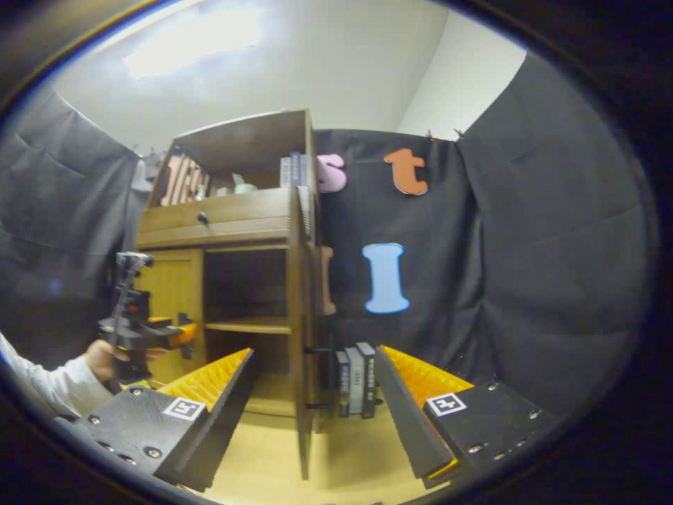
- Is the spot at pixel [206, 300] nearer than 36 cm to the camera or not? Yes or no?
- no
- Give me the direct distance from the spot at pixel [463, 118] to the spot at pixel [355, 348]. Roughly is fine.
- 157 cm
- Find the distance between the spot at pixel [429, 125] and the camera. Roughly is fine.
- 144 cm
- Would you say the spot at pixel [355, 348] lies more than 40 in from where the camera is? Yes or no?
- no
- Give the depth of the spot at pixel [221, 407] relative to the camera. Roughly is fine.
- 7 cm
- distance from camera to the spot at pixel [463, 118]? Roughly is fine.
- 102 cm
